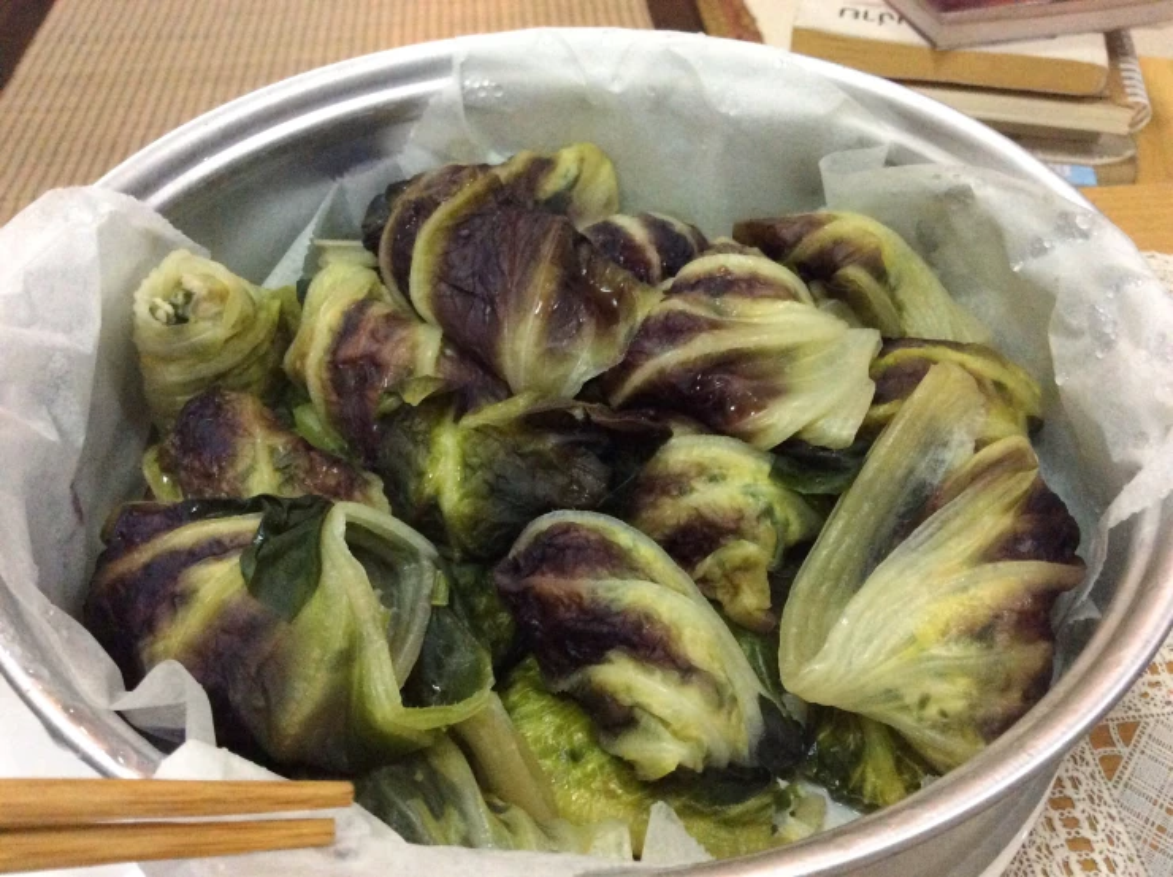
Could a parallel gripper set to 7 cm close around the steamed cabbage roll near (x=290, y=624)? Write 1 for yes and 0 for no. 1
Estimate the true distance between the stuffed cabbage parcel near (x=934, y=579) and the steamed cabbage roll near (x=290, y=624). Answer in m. approximately 0.138 m
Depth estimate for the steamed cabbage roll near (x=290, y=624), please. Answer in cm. approximately 27.9 cm
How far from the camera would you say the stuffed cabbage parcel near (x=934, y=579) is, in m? approximately 0.289 m
